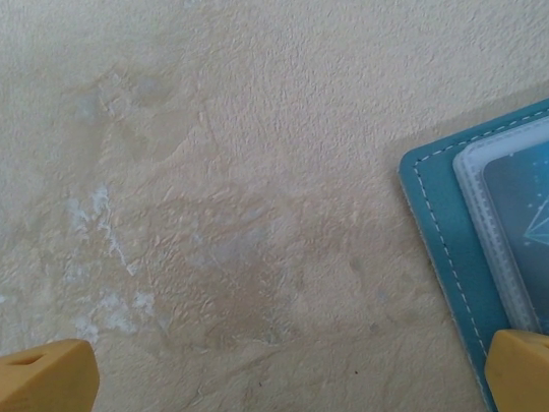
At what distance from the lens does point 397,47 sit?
10.3 cm

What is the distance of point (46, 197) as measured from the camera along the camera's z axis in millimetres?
120

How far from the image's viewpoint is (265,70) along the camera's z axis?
4.32 inches

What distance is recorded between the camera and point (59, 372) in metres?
0.08

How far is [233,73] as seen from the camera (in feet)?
0.36

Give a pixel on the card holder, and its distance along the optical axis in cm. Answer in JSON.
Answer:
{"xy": [441, 230], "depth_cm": 9.5}

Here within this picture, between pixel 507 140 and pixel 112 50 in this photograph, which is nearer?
pixel 507 140

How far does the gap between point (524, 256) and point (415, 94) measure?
0.05 meters

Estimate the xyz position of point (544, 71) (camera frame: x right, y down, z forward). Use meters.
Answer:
(0.068, -0.034, 0.096)

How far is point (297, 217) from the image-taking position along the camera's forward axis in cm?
10.6

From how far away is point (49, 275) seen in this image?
0.12m

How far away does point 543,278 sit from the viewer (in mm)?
86

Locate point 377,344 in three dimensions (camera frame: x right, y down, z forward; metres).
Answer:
(0.026, 0.035, 0.100)

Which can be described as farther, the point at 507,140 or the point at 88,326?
the point at 88,326

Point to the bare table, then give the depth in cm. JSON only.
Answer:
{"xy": [219, 169], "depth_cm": 11.1}

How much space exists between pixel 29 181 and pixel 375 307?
108 millimetres

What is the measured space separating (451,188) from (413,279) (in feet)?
0.08

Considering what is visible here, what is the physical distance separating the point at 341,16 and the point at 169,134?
58mm
